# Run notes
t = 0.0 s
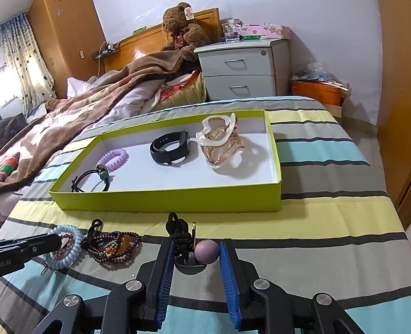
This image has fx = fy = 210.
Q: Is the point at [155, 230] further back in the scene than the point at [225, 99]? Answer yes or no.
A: no
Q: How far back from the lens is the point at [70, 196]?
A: 8.2 inches
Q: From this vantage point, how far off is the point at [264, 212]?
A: 6.9 inches
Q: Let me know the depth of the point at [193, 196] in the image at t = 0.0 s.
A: 6.9 inches
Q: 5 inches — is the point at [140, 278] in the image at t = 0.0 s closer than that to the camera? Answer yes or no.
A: yes
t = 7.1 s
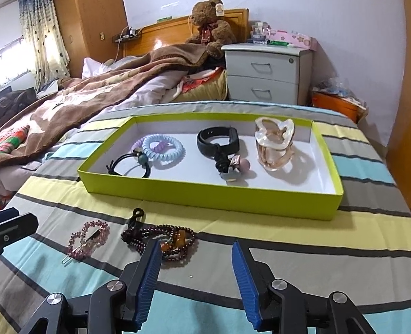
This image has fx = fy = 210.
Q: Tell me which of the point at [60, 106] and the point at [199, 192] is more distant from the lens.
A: the point at [60, 106]
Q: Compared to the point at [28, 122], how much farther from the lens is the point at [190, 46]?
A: 12.7 inches
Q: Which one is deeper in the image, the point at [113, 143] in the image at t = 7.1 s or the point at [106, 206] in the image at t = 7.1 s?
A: the point at [113, 143] in the image at t = 7.1 s
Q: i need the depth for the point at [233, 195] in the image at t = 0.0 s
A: 6.6 inches
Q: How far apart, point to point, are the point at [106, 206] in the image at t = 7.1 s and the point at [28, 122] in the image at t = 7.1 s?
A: 42.4 inches
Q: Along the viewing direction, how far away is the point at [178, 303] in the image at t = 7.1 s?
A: 4.9 inches
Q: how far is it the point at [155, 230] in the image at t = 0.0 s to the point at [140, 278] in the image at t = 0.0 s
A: 4.2 inches
